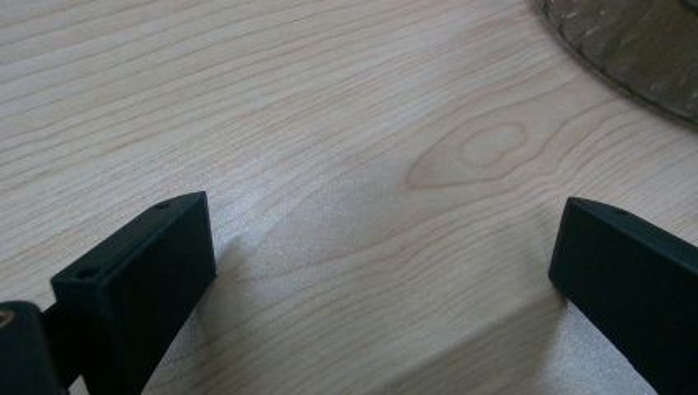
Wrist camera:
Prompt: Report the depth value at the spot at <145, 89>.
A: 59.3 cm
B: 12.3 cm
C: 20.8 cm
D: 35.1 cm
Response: B: 12.3 cm

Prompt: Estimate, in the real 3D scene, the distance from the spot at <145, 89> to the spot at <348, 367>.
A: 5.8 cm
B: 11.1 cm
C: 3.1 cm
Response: B: 11.1 cm

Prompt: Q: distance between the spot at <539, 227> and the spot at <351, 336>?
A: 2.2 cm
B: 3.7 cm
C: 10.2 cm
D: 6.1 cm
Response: D: 6.1 cm

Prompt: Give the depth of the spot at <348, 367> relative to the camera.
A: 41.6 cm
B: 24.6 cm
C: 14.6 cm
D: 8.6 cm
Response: D: 8.6 cm

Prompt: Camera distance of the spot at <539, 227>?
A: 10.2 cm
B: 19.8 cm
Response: A: 10.2 cm

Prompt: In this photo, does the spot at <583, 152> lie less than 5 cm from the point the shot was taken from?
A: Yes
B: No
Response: B: No

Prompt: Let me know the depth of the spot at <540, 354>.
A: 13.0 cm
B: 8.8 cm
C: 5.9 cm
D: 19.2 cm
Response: B: 8.8 cm

